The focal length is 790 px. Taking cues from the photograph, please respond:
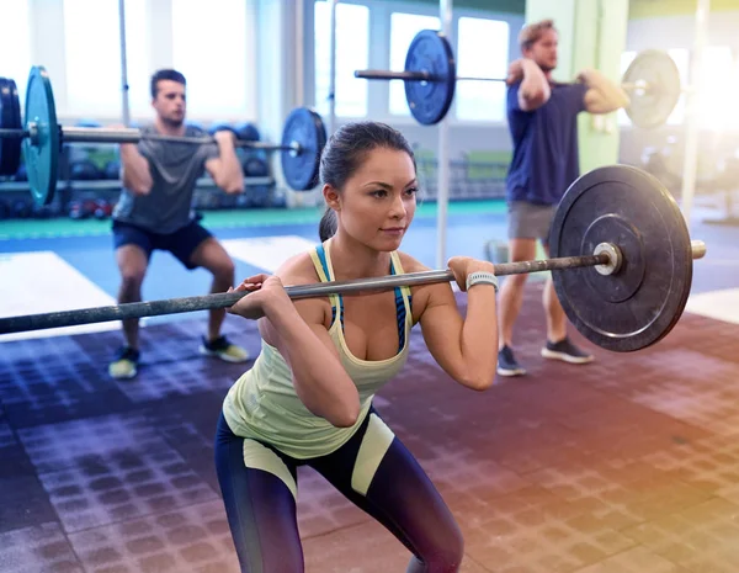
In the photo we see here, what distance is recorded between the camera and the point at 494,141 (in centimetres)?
1123

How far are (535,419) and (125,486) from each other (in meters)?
1.40

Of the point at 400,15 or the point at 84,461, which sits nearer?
the point at 84,461

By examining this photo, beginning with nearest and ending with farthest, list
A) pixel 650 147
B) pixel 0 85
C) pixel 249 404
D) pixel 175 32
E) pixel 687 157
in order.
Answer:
pixel 249 404
pixel 0 85
pixel 687 157
pixel 175 32
pixel 650 147

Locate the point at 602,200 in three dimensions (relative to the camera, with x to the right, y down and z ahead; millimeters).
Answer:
(494, -183, 1682)

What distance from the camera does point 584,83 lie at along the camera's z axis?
3.45 m

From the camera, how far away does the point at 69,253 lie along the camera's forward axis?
602 cm

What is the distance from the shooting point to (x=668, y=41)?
35.4ft

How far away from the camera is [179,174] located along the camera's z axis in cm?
337

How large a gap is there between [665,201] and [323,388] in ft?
2.54

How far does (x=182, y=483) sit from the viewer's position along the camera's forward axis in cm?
228

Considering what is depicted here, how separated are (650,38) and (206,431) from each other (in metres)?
10.2

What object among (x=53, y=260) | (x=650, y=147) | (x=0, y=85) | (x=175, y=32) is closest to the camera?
(x=0, y=85)

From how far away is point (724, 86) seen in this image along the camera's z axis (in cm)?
1068

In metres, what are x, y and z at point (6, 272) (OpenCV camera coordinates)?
(-2.38, -0.09, 5.20)

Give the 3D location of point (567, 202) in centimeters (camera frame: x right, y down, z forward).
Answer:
(44, -19, 177)

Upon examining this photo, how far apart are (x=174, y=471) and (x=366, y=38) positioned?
27.1 ft

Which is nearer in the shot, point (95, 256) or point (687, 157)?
point (687, 157)

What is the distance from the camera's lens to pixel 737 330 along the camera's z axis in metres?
4.11

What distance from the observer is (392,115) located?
10.3 m

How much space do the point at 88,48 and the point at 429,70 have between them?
5659 mm

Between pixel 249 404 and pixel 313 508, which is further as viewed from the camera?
pixel 313 508

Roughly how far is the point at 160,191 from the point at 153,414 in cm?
97
